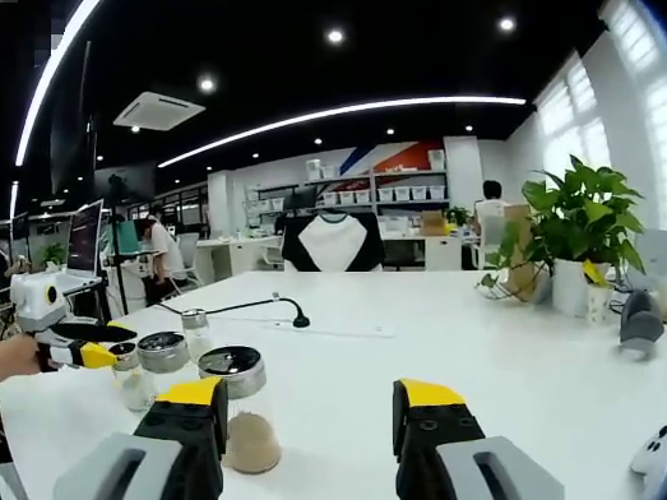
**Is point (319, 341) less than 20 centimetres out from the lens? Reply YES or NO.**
NO.

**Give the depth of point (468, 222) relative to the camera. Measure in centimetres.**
Close to 279.3 centimetres.

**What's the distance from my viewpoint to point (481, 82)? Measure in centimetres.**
Estimated at 284.3 centimetres.

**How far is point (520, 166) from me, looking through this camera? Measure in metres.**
Point (520, 166) sits about 3.735 metres away.

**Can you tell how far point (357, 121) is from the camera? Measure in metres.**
4.616 metres.

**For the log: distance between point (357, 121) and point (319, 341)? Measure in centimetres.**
approx 488.2 centimetres

